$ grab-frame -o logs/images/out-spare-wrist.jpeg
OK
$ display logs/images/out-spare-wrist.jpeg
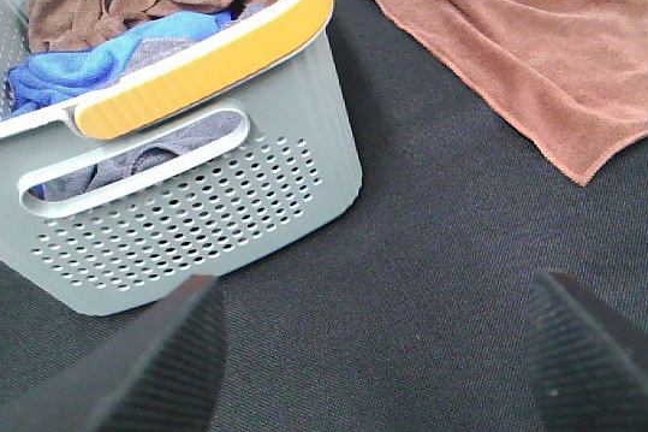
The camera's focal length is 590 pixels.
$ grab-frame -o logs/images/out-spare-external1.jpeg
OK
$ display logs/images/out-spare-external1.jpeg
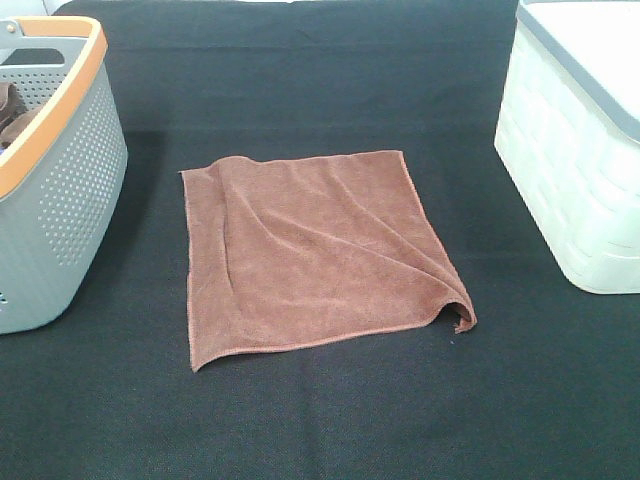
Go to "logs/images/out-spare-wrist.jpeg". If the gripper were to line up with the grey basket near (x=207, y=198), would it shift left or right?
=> left
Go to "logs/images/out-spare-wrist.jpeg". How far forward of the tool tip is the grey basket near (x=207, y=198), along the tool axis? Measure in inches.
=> 9.0
